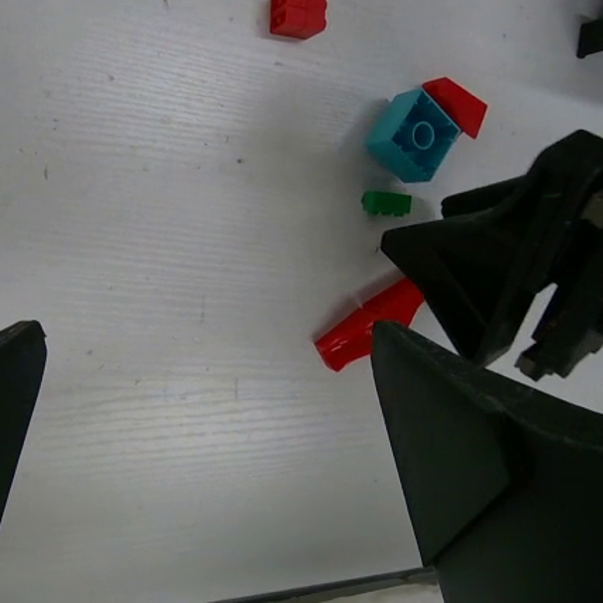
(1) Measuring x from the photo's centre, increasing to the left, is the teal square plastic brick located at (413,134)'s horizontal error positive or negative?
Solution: Negative.
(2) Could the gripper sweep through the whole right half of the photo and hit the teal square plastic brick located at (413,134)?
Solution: Yes.
